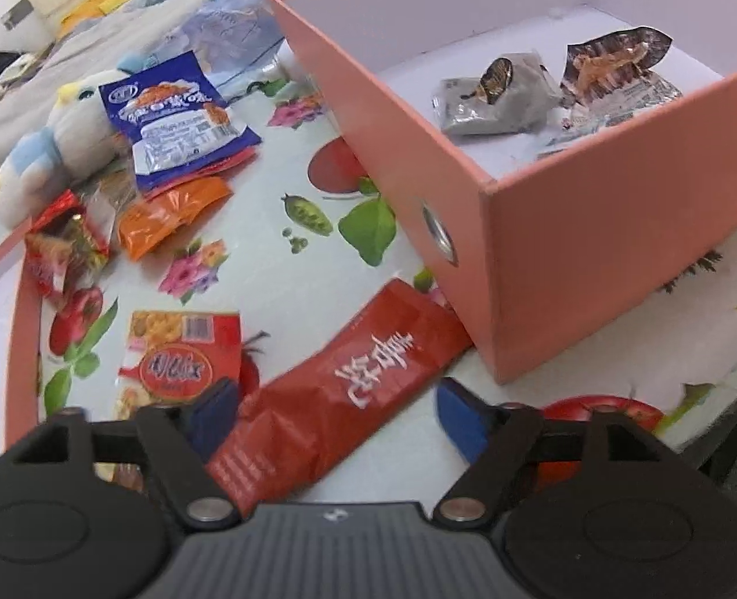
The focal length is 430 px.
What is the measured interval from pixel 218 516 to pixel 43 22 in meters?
2.25

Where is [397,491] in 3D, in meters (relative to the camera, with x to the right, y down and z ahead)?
(0.014, 0.083, 0.173)

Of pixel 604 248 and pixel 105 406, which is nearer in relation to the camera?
pixel 604 248

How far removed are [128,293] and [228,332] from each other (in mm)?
127

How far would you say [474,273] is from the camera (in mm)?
130

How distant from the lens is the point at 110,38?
22.19 inches

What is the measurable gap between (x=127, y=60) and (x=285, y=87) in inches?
9.00

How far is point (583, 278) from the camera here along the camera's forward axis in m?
0.14

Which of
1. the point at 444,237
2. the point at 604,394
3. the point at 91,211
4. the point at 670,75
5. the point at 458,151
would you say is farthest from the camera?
the point at 91,211

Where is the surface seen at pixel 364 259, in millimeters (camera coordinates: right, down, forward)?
(-2, -23, 248)

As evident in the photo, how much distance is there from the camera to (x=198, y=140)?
1.119ft

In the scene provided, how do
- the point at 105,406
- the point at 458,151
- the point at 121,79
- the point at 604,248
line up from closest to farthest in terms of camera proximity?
the point at 458,151 → the point at 604,248 → the point at 105,406 → the point at 121,79

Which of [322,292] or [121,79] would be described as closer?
[322,292]

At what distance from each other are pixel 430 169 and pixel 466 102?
19.0 cm

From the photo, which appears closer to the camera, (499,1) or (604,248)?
(604,248)

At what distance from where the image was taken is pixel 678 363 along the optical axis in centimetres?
16.5

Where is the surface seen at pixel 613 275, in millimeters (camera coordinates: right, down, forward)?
(94, -8, 145)

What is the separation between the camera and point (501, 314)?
134 millimetres

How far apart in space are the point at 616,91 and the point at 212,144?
326 millimetres

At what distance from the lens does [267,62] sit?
0.40m

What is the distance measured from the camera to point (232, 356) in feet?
0.72

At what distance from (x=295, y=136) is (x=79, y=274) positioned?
0.22 meters

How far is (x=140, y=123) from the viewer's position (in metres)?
0.34
